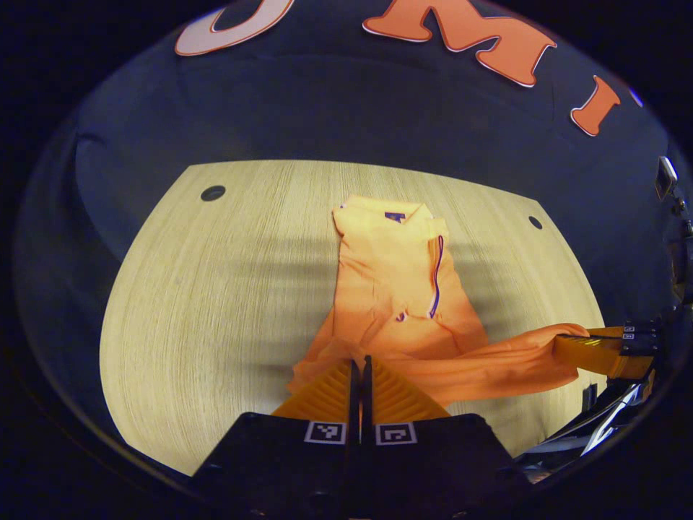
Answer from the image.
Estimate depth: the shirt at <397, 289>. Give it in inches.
13.0 inches, roughly.
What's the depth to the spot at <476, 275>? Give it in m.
The spot at <476, 275> sits about 0.353 meters away.
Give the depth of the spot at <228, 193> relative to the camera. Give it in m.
It's about 0.431 meters away.
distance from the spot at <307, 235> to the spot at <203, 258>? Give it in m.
Roughly 0.186 meters.
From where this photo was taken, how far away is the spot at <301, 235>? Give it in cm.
About 38.6 centimeters.
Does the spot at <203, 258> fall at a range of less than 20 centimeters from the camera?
no
